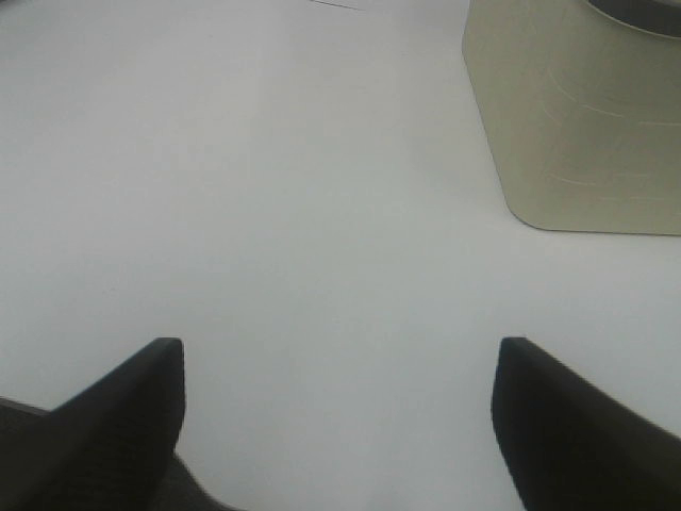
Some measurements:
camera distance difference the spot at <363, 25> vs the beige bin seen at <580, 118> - 29.0 cm
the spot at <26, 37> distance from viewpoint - 56.5 cm
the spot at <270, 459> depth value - 30.9 cm
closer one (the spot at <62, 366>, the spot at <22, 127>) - the spot at <62, 366>
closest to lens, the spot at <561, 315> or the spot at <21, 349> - the spot at <21, 349>
